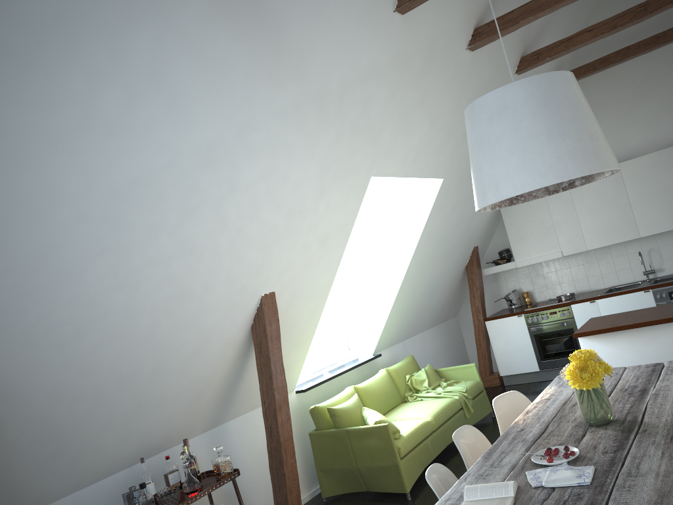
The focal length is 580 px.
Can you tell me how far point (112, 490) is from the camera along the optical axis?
3.85 meters

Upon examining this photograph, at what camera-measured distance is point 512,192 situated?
263 cm

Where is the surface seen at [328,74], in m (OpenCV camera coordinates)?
(-0.05, -1.15, 3.75)

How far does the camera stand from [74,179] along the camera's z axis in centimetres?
266

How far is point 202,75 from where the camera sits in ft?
9.73

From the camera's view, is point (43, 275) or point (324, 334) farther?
point (324, 334)

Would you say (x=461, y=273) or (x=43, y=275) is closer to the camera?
(x=43, y=275)

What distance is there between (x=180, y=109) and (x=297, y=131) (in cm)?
98

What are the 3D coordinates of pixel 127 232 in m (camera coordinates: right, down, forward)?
(-1.09, -0.10, 3.04)

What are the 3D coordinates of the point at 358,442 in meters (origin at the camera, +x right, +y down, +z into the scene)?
(0.18, 1.59, 4.90)

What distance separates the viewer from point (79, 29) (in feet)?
7.78

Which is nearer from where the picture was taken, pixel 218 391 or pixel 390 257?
pixel 218 391

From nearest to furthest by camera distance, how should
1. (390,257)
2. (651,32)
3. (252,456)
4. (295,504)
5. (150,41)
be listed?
(150,41), (295,504), (252,456), (390,257), (651,32)

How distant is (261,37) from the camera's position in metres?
3.16

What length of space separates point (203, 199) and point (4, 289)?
1.14 metres

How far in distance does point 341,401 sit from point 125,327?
2.60m

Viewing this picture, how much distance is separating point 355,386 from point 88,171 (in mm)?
3706

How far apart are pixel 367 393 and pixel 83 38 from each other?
13.9 ft

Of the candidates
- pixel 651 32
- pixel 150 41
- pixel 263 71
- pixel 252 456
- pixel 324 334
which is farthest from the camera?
pixel 324 334

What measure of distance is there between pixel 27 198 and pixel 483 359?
21.3 ft

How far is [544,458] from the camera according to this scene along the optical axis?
8.43 ft

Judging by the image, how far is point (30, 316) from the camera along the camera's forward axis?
2810mm

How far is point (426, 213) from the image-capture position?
6.10m
